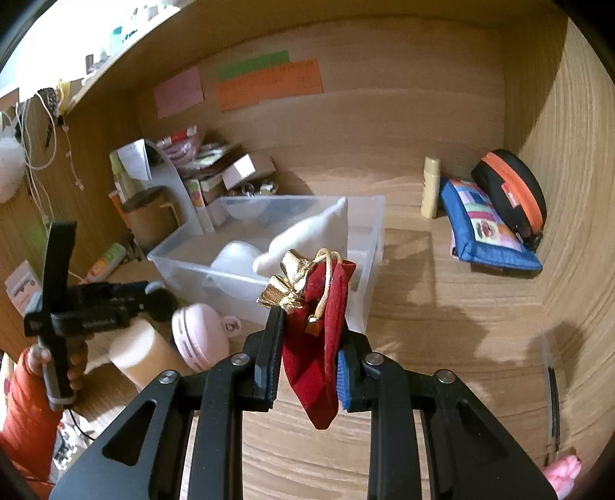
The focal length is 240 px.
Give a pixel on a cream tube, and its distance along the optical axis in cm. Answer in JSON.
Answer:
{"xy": [430, 189], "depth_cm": 32.4}

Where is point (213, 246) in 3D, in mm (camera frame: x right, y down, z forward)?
(-144, -15, 360)

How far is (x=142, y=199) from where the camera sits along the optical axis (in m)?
0.342

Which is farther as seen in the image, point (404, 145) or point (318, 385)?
point (404, 145)

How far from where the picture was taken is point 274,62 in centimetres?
30.5

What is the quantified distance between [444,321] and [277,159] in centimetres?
38.6

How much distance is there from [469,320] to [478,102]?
0.335m

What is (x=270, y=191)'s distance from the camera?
0.399 meters

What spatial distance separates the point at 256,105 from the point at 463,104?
1.185 feet

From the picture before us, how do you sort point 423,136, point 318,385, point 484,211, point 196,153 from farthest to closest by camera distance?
point 196,153
point 423,136
point 484,211
point 318,385

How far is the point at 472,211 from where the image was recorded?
0.239m

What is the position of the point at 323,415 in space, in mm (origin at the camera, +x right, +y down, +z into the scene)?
(9, 72, 89)

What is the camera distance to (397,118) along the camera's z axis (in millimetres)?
316

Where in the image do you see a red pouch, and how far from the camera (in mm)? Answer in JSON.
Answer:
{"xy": [318, 345], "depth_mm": 104}

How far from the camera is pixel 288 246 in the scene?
0.176m

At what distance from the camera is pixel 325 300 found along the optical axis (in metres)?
0.109

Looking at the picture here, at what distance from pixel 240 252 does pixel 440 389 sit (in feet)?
0.718

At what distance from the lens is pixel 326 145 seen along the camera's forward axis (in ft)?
1.256

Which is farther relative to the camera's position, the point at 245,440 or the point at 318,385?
the point at 245,440

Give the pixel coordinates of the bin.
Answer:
[369, 238]
